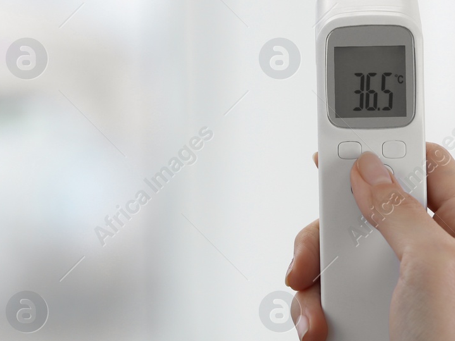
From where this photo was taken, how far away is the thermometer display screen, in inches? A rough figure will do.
13 in
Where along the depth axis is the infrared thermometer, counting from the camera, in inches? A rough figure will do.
13 in
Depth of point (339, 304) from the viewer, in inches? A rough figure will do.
13 in
